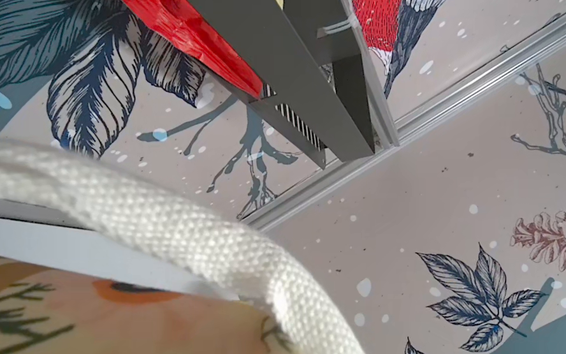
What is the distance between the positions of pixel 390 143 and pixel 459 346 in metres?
0.39

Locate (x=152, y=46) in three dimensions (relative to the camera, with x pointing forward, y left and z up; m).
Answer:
(0.460, 0.133, 0.123)

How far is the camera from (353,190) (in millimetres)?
918

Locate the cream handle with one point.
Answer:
[212,261]

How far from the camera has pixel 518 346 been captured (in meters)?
0.73

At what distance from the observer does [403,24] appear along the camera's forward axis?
62.7cm

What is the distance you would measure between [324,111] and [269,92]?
5.3 cm

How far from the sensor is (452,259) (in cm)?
80.9

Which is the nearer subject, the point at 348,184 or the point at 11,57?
the point at 11,57

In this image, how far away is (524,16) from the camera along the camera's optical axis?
75.3 centimetres

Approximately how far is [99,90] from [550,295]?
771 millimetres

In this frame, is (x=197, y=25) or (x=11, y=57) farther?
(x=11, y=57)

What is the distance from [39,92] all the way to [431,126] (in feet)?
2.29

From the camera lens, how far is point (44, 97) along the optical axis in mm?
447

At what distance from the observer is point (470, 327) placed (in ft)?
2.53

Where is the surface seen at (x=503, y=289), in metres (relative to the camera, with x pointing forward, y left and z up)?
(0.764, -0.405, -0.195)

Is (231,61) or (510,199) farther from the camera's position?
(510,199)

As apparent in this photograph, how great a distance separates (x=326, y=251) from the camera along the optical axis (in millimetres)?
913
